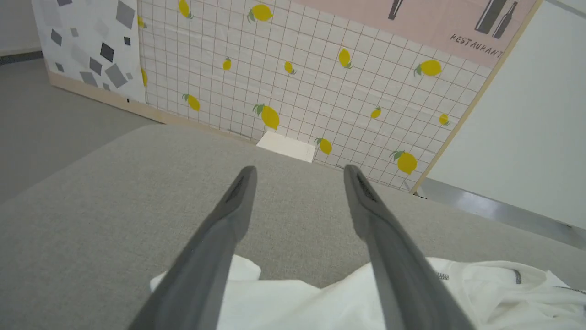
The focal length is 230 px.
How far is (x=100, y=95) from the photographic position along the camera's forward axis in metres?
1.052

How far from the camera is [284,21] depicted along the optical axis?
75.2 centimetres

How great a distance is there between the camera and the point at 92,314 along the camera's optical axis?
17.0cm

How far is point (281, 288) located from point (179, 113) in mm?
998

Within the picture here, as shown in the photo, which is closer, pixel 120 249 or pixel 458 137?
pixel 120 249

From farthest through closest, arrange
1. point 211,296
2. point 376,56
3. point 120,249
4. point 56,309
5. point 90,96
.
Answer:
1. point 90,96
2. point 376,56
3. point 120,249
4. point 56,309
5. point 211,296

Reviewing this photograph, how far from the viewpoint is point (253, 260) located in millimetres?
237

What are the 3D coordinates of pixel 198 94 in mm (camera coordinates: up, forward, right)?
(262, 948, -395)

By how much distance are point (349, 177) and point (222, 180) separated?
0.870 ft

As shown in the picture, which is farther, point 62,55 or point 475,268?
point 62,55

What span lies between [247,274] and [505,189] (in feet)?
4.651

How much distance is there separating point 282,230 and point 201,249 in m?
0.221

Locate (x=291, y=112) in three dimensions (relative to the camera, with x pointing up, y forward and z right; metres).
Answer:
(0.179, 0.907, 0.002)

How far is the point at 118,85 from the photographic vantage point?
100.2 centimetres

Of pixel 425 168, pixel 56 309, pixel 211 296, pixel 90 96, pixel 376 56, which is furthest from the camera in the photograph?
pixel 90 96

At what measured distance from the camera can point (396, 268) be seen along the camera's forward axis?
0.208ft

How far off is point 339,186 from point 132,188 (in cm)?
30.9

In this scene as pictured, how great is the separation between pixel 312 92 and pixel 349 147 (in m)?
0.272

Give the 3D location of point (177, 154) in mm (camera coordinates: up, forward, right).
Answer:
(3, 364, -185)

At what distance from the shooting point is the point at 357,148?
930 millimetres

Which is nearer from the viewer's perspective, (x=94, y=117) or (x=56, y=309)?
(x=56, y=309)

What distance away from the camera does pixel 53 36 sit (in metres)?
0.924

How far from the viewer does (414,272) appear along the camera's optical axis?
2.37 inches
